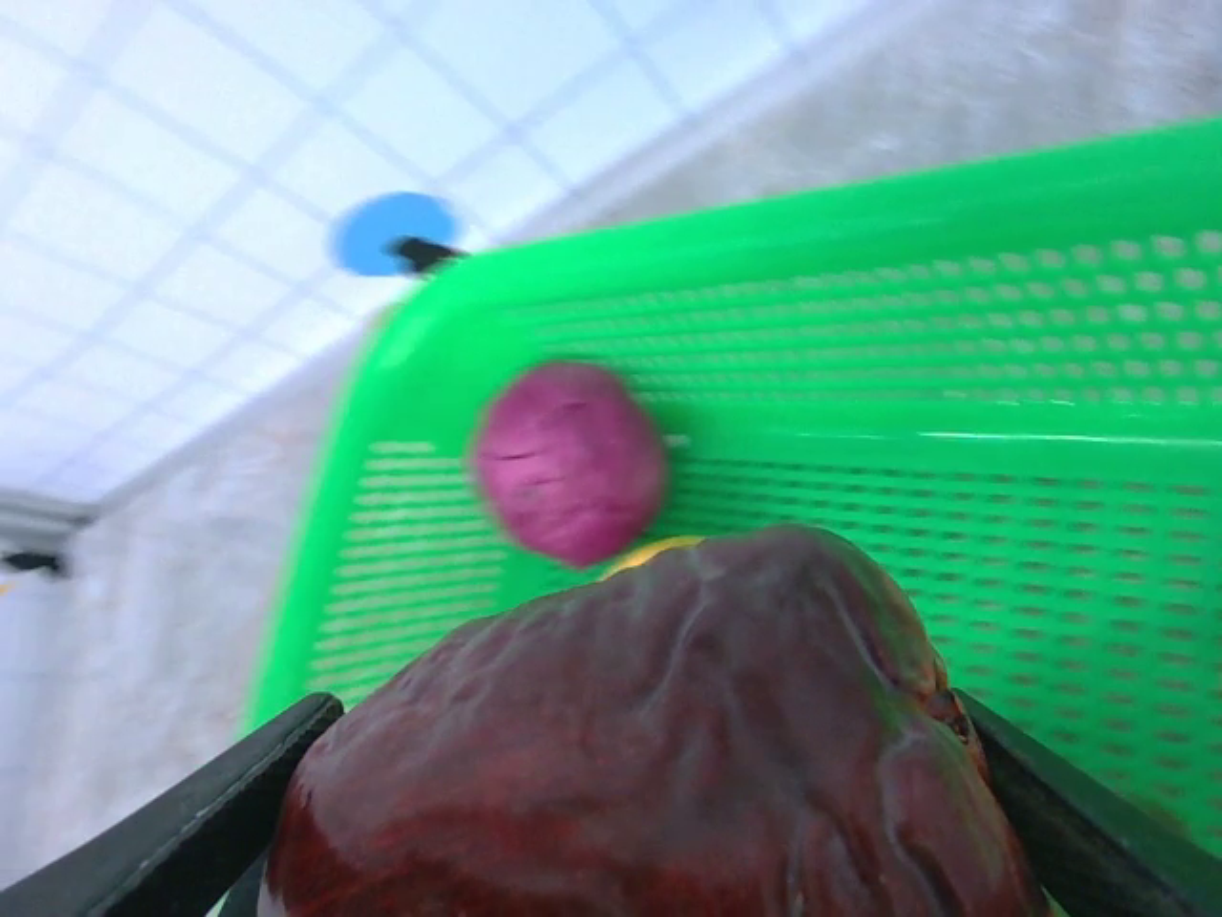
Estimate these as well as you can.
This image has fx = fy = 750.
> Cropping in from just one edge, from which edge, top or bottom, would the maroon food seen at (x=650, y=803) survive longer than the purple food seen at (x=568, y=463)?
Top
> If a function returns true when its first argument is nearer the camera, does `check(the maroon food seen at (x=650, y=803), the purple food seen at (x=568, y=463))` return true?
Yes
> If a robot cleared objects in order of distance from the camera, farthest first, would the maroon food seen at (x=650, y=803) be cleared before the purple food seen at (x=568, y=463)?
No
